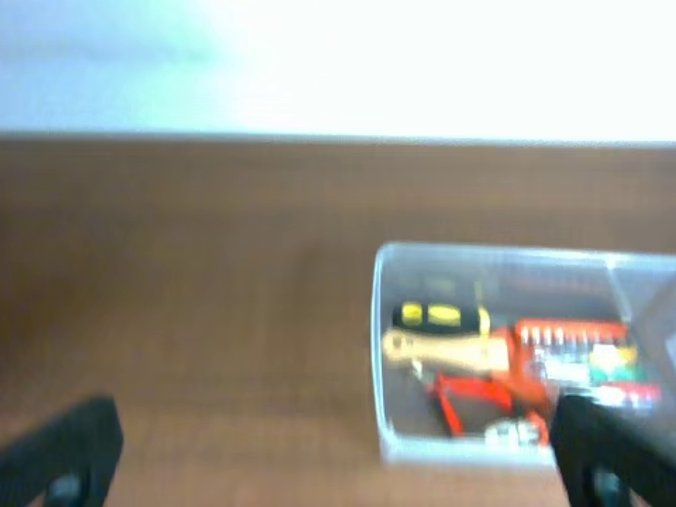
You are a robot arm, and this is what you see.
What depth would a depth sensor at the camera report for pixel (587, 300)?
~507 millimetres
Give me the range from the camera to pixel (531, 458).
~406 millimetres
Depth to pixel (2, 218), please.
~575 millimetres
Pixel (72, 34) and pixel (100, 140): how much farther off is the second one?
~93 millimetres
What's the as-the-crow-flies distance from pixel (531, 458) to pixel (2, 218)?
~662 millimetres
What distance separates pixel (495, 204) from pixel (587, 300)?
~166 millimetres
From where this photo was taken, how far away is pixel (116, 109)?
~661 millimetres
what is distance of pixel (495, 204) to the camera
~599 millimetres
